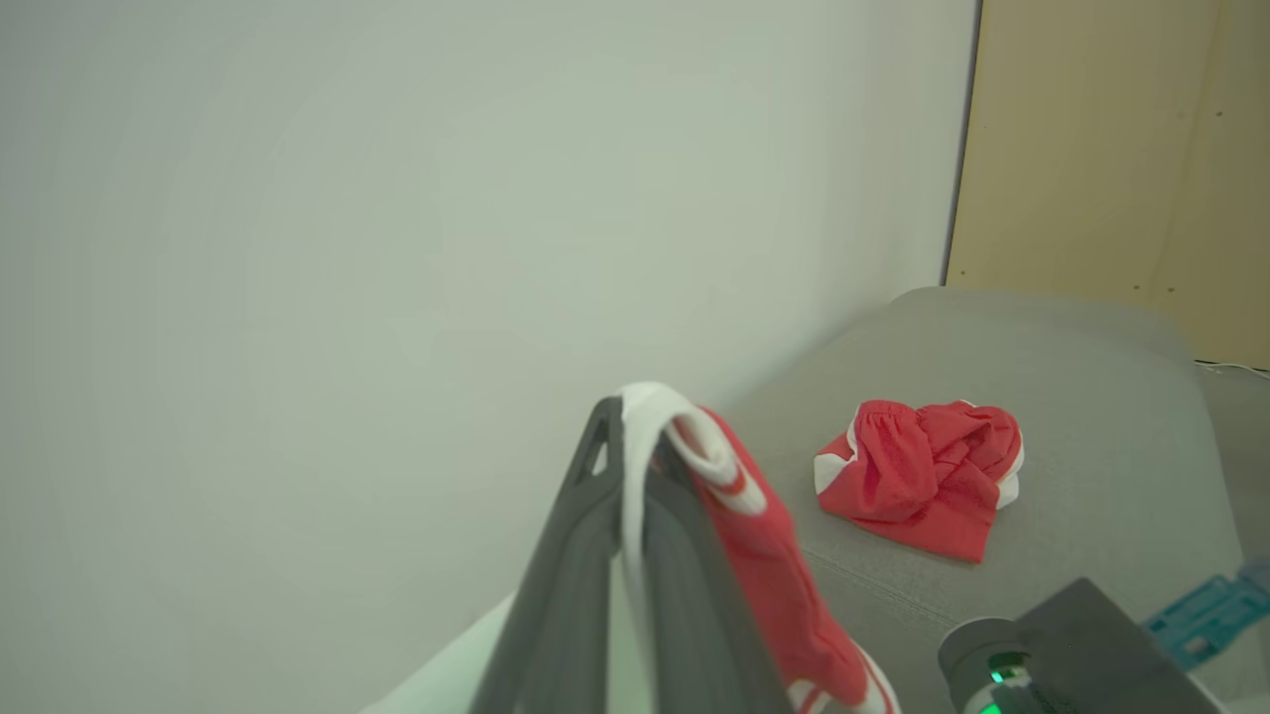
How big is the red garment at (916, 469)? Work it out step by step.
True span ~ 12.7 cm
Edge pixels: (899, 541), (932, 405)
Span in the image = sqrt((932 - 899)**2 + (541 - 405)**2) = 140 px
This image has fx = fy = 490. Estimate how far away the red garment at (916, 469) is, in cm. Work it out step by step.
Distance from the camera = focal length * true span / span in the image = 490 * 12.7 / 140 = 44.5 cm
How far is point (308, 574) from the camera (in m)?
0.42
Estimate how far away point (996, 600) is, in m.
0.37
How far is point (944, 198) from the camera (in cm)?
148.3
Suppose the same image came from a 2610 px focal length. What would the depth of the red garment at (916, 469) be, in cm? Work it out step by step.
Distance from the camera = focal length * true span / span in the image = 2610 * 12.7 / 140 = 236.8 cm
